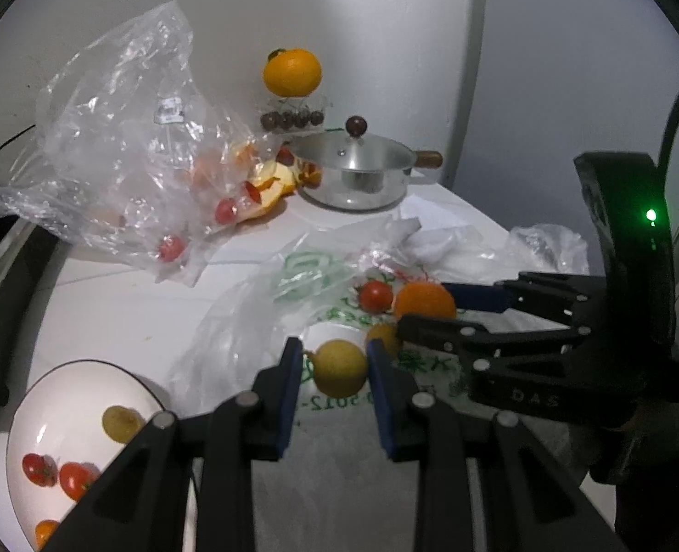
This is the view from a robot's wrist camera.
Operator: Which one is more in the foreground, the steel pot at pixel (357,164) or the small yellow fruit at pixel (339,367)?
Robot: small yellow fruit
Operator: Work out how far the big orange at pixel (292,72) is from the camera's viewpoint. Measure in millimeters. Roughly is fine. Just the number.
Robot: 346
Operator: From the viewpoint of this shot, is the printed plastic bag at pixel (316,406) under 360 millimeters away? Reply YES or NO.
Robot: YES
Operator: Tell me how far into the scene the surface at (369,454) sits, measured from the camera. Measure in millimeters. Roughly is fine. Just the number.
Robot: 143
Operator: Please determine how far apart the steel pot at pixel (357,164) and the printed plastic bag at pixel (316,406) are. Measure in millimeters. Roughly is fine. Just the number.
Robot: 266
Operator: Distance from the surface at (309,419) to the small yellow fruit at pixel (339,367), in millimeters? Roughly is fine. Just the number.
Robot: 75
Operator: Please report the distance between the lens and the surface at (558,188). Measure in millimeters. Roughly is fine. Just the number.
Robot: 369
